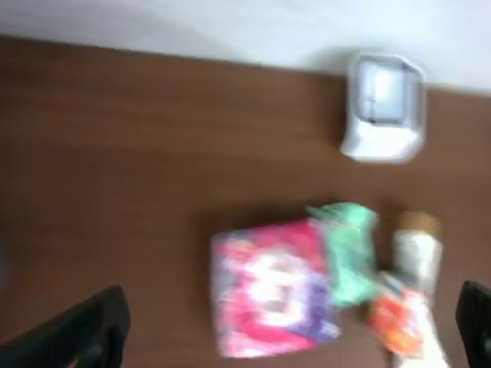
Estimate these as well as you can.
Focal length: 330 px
[INFO] left or right the white barcode scanner at x=384, y=105: right
[INFO] distance, fingertips to the teal packet at x=348, y=250 (cm): 31
[INFO] measured depth of the white barcode scanner at x=384, y=105 (cm): 44
